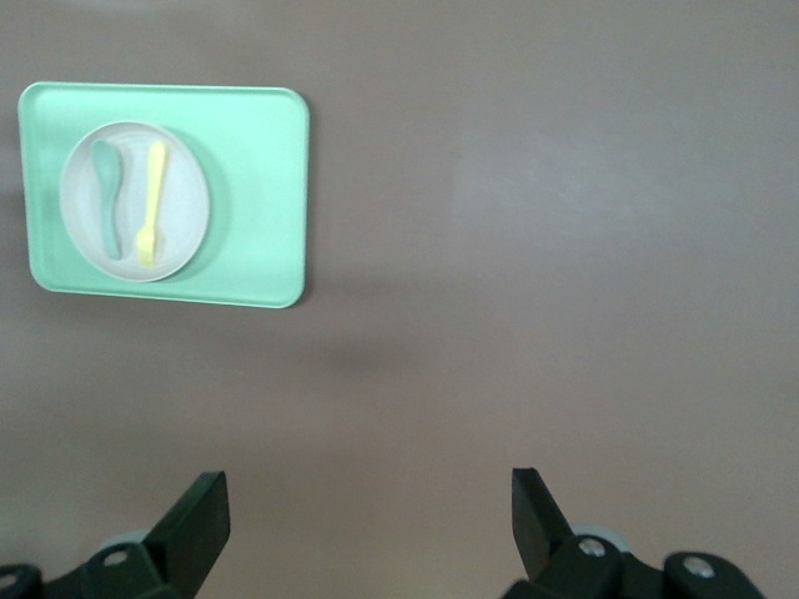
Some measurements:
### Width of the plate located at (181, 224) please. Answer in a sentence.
The true width of the plate located at (181, 224) is 18.8 cm.

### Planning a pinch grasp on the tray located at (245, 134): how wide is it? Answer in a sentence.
Measured across, the tray located at (245, 134) comes to 26.8 cm.

